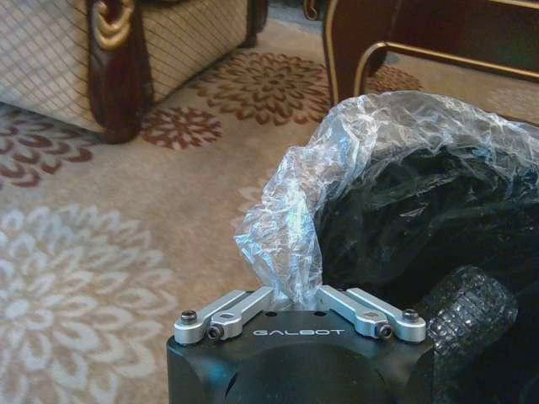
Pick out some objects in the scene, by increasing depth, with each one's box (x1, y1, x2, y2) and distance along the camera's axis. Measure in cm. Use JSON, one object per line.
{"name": "dark wooden table", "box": [323, 0, 539, 104], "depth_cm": 53.0}
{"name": "beige upholstered sofa", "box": [0, 0, 267, 142], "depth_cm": 66.2}

